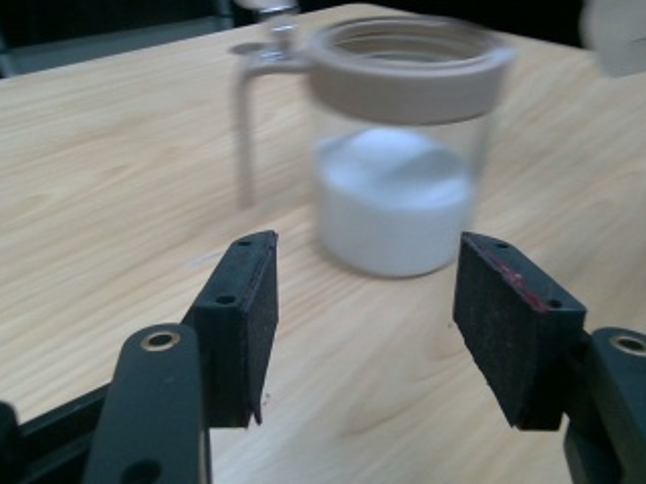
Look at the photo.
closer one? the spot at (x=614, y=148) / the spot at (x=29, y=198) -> spot at (x=29, y=198)
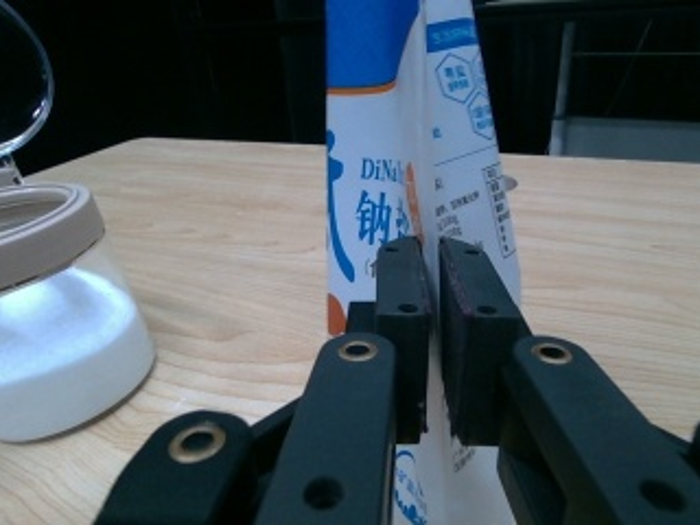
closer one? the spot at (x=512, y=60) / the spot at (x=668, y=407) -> spot at (x=668, y=407)
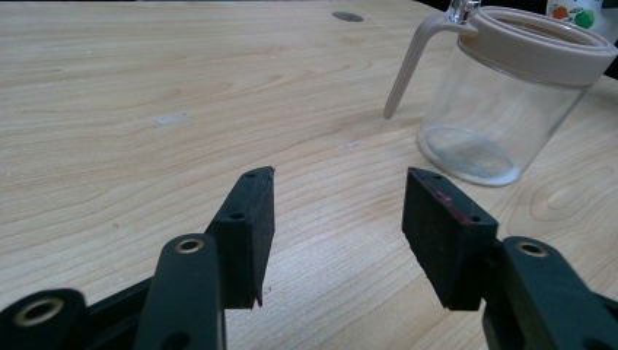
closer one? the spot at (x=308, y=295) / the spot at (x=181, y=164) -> spot at (x=308, y=295)
